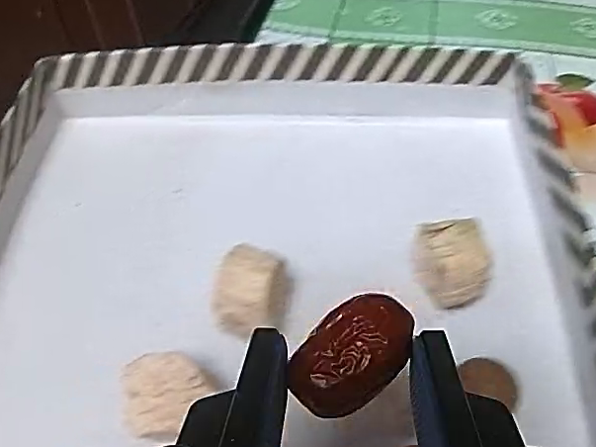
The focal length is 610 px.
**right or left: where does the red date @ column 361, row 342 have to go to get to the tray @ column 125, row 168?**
Left.

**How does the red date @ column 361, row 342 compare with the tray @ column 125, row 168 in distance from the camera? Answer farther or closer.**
Closer.

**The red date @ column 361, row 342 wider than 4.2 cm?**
No.

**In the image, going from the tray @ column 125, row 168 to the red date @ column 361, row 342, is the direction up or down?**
Down.

